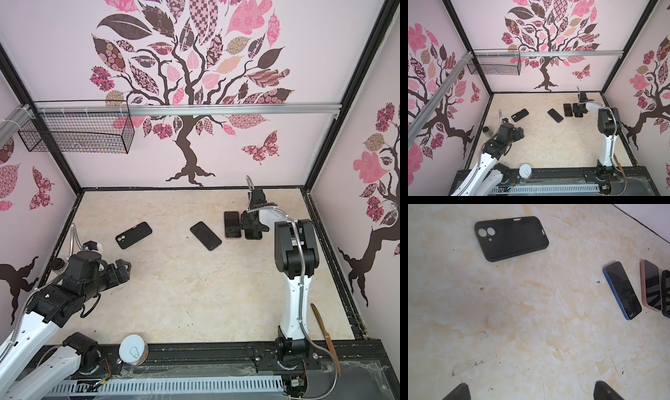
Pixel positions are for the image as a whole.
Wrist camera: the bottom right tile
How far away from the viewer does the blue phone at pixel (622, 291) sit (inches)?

14.7 inches

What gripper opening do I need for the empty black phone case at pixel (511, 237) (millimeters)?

83 millimeters

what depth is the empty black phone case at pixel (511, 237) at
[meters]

0.292 meters

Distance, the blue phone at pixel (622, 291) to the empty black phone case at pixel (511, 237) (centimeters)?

30.9 centimeters

